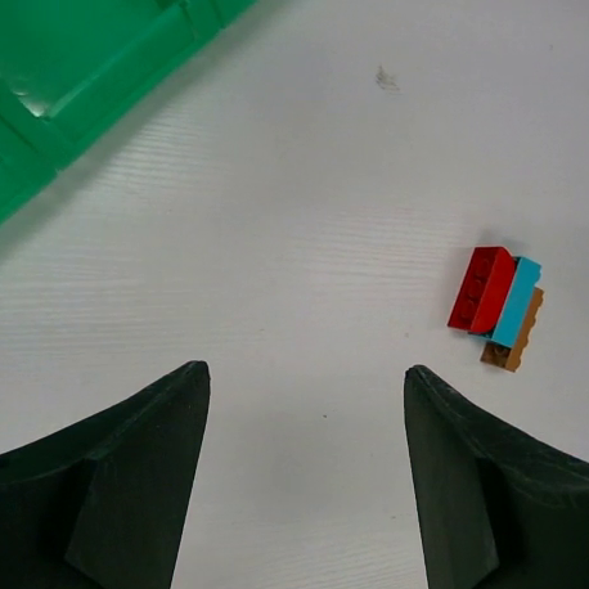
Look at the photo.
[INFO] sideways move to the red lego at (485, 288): Right: 11.8 centimetres.
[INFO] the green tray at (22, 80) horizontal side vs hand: Left.
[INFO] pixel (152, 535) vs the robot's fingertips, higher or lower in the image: Lower.
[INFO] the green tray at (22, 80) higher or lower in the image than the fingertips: Higher.
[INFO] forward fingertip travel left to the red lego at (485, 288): 15.4 centimetres.
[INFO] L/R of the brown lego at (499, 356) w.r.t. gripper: Right.
